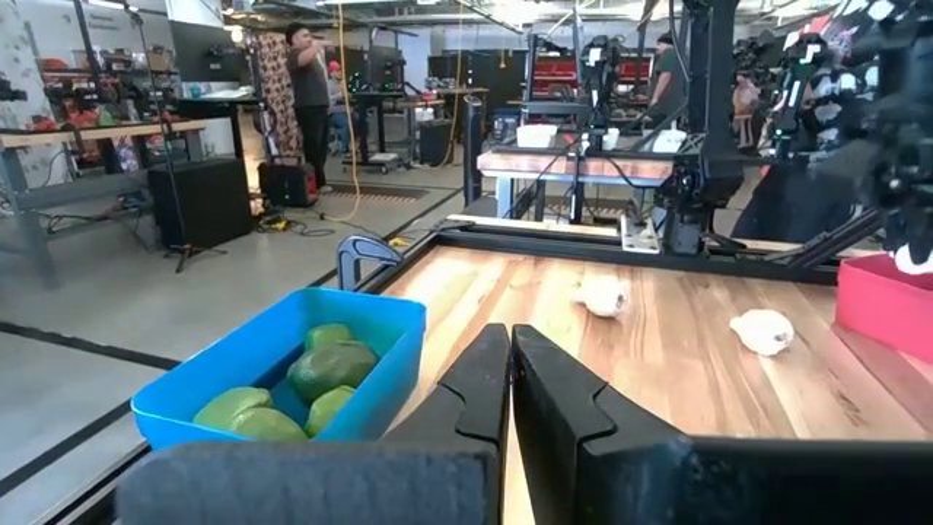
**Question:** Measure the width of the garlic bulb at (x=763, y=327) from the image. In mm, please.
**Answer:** Somewhere near 42 millimeters.

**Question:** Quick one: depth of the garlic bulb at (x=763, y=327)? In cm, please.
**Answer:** Approximately 43.9 centimeters.

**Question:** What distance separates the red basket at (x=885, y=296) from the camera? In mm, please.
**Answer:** Somewhere near 451 millimeters.

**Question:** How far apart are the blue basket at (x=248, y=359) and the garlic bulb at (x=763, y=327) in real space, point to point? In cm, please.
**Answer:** Around 45.2 centimeters.

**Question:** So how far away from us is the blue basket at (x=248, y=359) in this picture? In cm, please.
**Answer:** Estimated at 36.3 centimeters.

